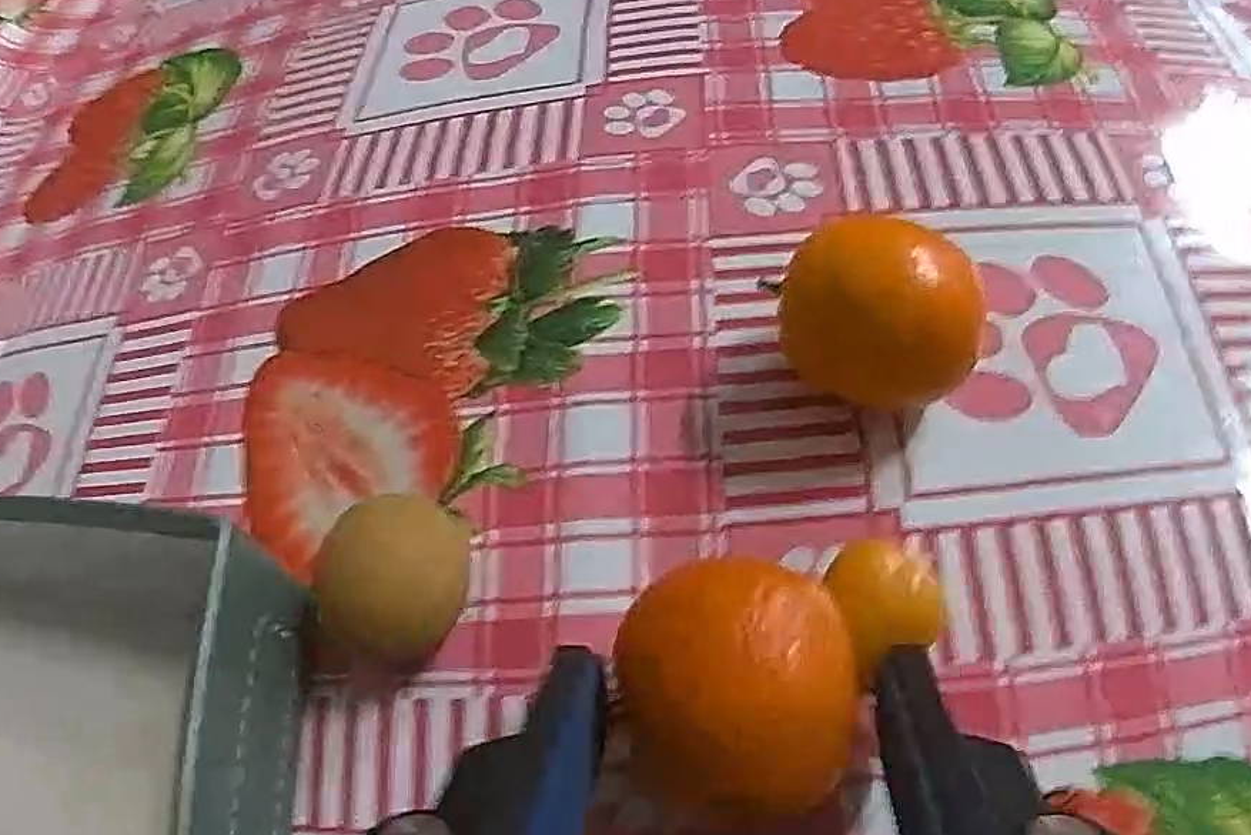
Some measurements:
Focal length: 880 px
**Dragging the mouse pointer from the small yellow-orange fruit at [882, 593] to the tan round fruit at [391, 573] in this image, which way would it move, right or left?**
left

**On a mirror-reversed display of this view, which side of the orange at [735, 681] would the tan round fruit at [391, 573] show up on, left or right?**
right

